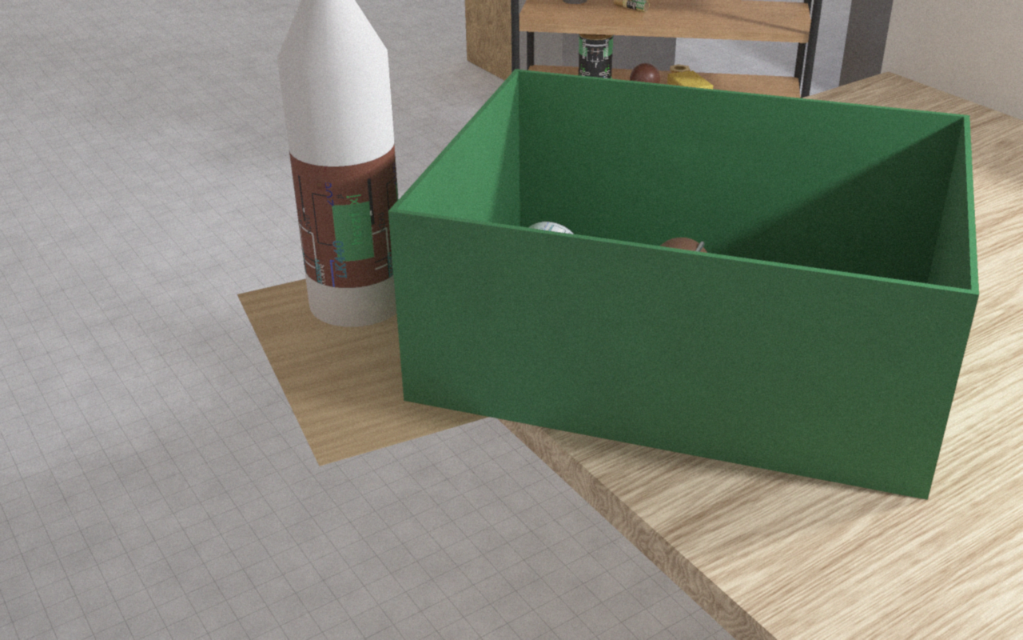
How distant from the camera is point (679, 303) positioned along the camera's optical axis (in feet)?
2.52

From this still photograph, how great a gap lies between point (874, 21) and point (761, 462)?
1.55m

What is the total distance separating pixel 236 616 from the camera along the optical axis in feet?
4.96

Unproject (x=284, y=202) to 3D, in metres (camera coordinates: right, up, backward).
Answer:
(-0.519, 0.269, -2.553)

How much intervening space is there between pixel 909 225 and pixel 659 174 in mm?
229

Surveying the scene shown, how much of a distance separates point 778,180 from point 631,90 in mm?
156

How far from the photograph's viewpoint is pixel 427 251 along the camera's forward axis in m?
0.81

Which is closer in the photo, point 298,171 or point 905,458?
point 905,458

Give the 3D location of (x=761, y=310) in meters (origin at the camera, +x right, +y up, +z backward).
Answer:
(0.168, 0.007, -0.752)

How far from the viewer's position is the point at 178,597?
1.54 m

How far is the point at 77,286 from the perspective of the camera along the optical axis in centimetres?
225.0

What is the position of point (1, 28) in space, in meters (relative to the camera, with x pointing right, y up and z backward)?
(-1.655, 0.945, -3.628)

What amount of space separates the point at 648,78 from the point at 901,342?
4.997ft

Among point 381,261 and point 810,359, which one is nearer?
point 810,359

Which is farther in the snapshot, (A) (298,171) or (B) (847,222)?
(B) (847,222)

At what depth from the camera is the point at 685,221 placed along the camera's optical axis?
3.498 feet

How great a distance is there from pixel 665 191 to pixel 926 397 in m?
0.38

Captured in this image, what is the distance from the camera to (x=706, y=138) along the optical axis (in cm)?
101.6

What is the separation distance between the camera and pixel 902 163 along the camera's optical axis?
972 millimetres

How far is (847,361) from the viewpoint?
29.61 inches

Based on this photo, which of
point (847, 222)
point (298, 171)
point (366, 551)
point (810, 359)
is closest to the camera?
point (810, 359)

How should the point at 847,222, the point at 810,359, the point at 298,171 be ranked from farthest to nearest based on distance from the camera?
the point at 847,222
the point at 298,171
the point at 810,359

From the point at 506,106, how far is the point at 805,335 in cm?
39.3
